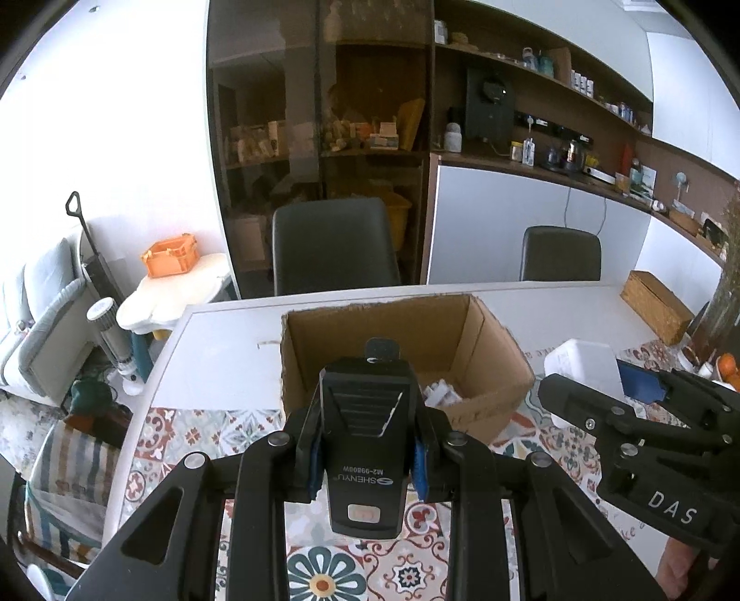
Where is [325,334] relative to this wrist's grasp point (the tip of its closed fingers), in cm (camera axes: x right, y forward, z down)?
(-4.9, 20.1, -1.2)

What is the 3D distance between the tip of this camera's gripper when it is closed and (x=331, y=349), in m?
0.223

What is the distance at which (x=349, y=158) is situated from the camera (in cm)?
99.7

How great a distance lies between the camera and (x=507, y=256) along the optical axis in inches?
43.71

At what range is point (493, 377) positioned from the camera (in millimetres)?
309

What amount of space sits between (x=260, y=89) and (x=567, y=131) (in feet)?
5.329

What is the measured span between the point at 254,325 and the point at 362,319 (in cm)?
29.7

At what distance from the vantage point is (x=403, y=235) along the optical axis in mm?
1228

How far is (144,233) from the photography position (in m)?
1.250

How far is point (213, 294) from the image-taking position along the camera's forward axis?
106.8 centimetres

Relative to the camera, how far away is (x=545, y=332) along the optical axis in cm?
50.7

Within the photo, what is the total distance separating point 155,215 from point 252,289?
0.802 m

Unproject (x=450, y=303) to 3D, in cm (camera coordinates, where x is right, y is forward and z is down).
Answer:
(10.3, 34.1, -1.3)

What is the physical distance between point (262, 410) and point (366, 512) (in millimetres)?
337

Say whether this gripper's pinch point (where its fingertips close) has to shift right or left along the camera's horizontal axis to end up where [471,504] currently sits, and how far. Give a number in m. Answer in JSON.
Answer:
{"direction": "right", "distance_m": 0.025}

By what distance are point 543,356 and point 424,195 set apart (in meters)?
0.816

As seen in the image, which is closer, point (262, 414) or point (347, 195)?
point (262, 414)

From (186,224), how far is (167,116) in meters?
0.644

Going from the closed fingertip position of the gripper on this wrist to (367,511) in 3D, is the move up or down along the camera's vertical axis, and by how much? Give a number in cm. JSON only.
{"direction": "down", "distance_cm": 3.5}

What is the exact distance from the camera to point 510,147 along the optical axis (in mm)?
1133

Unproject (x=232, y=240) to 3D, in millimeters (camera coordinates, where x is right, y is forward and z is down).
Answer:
(-570, 1085, -314)

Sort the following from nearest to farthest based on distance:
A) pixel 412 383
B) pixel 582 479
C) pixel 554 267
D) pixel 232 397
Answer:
pixel 412 383, pixel 582 479, pixel 232 397, pixel 554 267

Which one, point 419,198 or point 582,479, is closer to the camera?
point 582,479

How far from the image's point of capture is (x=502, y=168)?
2.917ft

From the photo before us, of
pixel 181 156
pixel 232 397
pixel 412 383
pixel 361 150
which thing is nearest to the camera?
pixel 412 383

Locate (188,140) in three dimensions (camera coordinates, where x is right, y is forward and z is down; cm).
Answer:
(-90.8, 102.9, -88.5)

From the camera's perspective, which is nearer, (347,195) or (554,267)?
(554,267)
